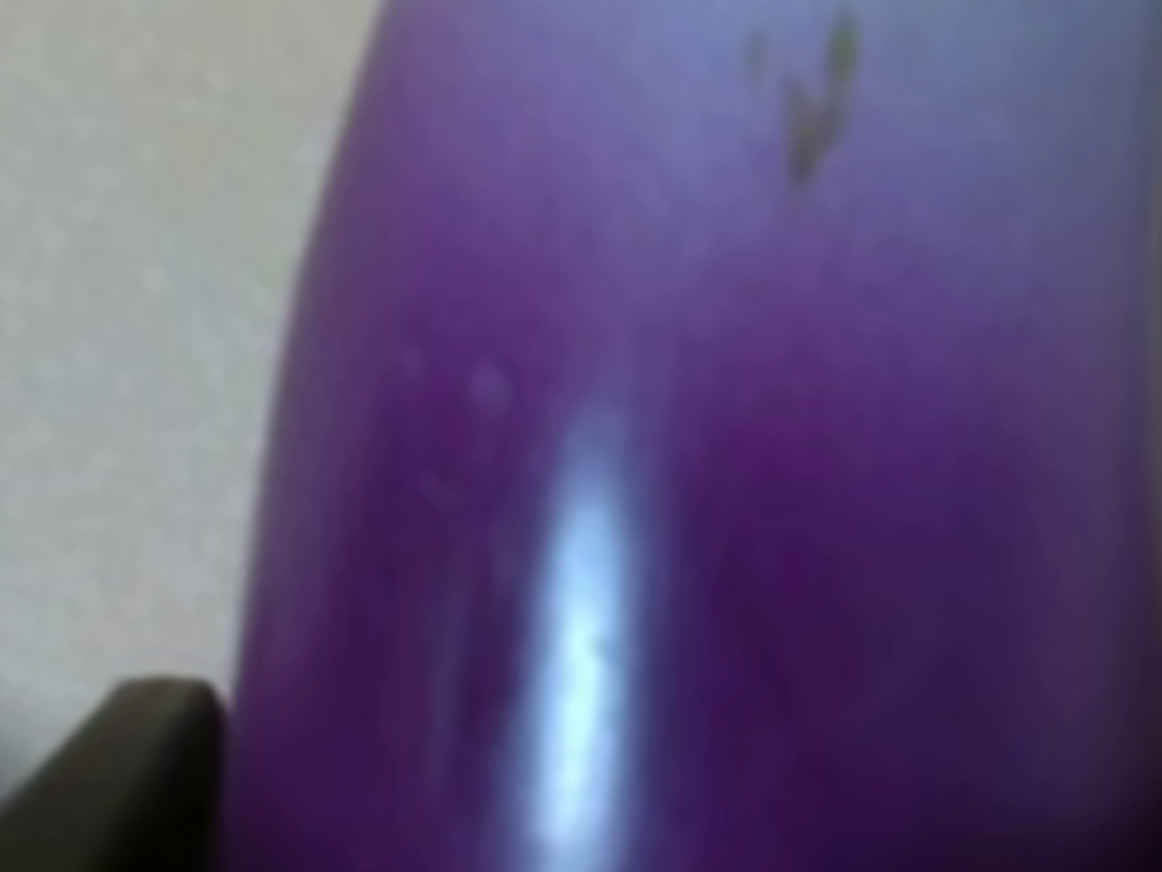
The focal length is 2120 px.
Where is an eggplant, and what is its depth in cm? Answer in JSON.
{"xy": [705, 751], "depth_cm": 8.1}
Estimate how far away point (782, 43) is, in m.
0.085
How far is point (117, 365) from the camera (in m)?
0.132
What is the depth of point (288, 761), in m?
0.089
